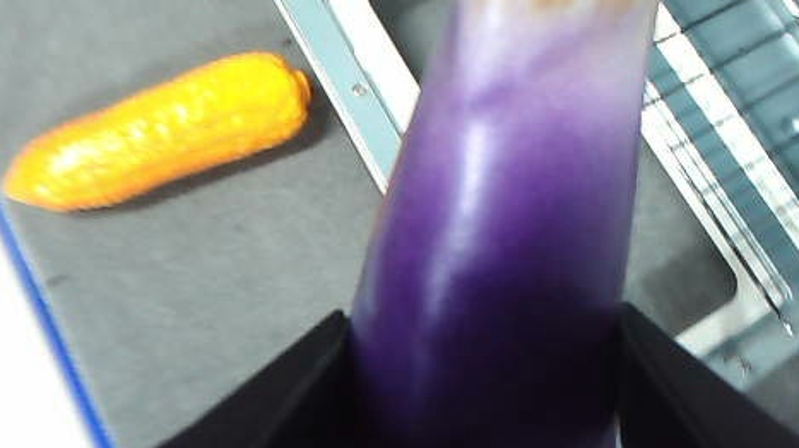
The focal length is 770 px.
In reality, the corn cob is 2 in wide.
